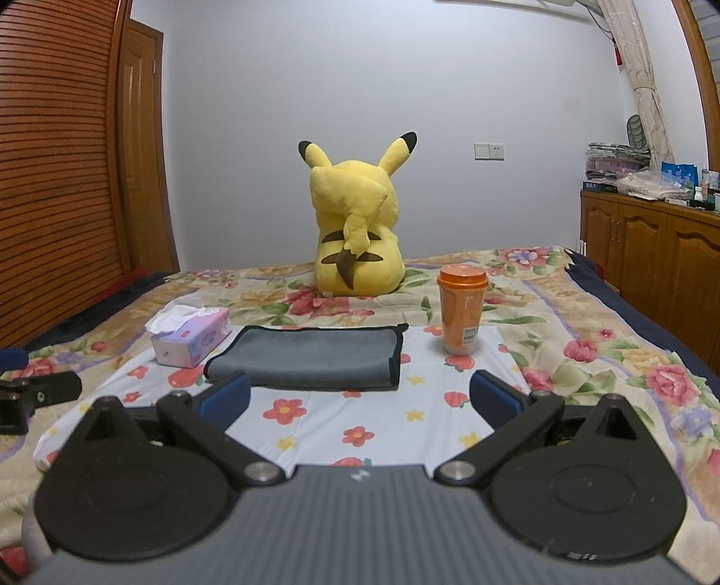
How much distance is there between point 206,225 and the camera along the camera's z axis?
6.169 ft

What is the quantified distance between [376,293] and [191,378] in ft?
1.628

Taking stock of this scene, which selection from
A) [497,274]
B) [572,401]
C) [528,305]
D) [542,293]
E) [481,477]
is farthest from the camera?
[497,274]

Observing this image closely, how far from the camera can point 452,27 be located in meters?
1.358

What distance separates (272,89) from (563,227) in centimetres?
184.7

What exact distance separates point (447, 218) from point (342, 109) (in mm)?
826

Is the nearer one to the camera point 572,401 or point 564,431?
point 564,431

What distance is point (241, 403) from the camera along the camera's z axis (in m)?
0.119

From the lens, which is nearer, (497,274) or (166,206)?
(497,274)

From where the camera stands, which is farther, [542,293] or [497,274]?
[497,274]

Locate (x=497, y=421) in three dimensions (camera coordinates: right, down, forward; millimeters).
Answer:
(47, 44, 104)

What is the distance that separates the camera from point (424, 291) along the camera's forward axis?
832 millimetres

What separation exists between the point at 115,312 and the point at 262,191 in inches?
48.62

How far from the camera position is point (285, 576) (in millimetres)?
32

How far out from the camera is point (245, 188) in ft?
5.853

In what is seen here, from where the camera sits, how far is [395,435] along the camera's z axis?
0.351 metres

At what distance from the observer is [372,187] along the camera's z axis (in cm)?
76.4

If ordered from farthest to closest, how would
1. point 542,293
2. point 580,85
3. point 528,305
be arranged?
point 580,85
point 542,293
point 528,305

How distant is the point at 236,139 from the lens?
1.688m

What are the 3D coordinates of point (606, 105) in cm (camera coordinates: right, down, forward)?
(147.5, -114.3, 135.1)

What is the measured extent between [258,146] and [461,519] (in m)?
1.966

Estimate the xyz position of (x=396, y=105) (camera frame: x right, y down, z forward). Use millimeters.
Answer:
(184, -1010, 1562)

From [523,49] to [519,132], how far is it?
1.766ft
